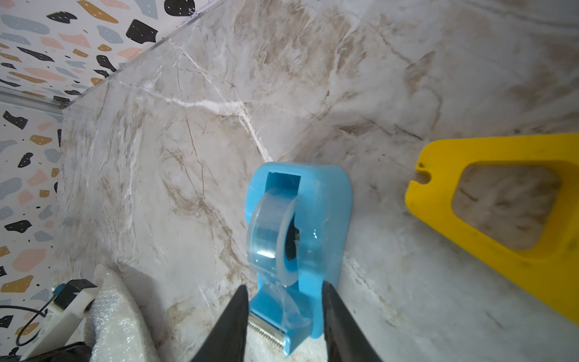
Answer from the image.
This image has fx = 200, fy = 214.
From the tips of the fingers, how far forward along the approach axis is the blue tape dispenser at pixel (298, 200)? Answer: Roughly 26 mm ahead of the tips.
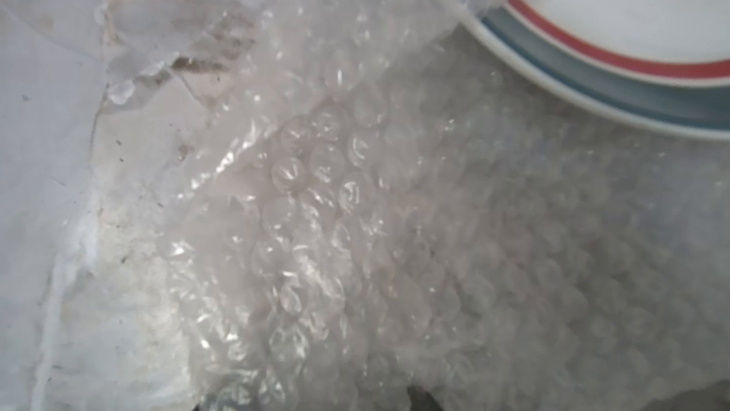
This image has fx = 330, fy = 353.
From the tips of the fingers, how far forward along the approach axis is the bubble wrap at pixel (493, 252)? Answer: Roughly 21 mm ahead of the tips.
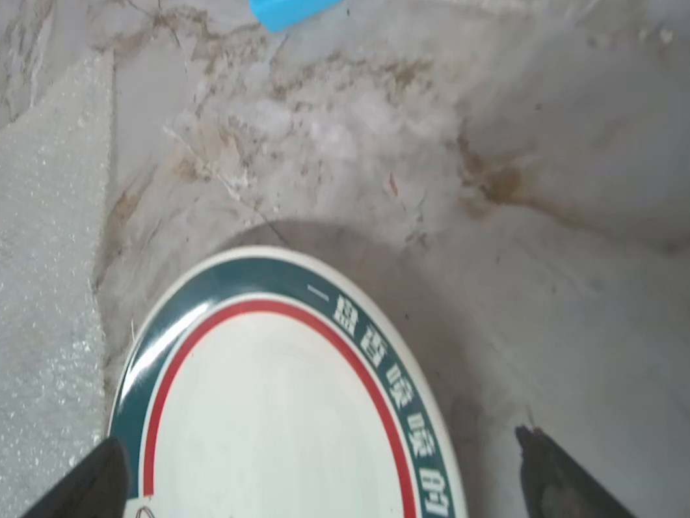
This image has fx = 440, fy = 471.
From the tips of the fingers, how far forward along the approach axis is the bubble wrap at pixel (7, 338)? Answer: Roughly 195 mm ahead of the tips.
